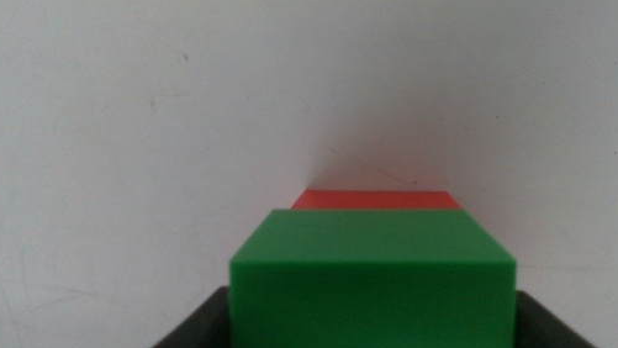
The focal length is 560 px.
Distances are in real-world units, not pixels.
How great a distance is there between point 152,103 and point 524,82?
0.402ft

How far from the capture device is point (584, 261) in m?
0.185

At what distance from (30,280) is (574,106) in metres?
0.194

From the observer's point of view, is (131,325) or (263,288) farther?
(131,325)

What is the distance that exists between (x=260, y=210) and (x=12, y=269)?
90 mm

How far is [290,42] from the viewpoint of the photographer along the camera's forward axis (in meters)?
0.182

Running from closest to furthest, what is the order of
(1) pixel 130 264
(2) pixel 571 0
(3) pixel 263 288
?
(3) pixel 263 288 < (2) pixel 571 0 < (1) pixel 130 264

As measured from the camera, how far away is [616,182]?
0.592 ft

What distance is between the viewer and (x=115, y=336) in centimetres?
20.1

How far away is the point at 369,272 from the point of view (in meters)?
0.110

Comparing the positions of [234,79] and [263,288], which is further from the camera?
[234,79]

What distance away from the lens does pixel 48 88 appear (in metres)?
0.191

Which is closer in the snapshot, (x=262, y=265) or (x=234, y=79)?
(x=262, y=265)

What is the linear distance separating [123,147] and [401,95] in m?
0.094

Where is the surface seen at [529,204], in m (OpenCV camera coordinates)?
(0.074, 0.010, 0.184)

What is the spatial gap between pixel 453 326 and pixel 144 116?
0.125 metres

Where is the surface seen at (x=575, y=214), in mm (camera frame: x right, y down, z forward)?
(89, 13, 183)

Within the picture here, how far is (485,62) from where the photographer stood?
18.0cm

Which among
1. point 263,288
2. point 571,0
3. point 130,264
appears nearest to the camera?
point 263,288

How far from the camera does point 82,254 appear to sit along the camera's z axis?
0.649 ft

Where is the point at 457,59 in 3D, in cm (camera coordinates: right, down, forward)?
(4.8, -3.7, 18.1)

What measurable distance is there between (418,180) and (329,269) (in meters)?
0.086

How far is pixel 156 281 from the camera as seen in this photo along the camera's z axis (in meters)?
0.197
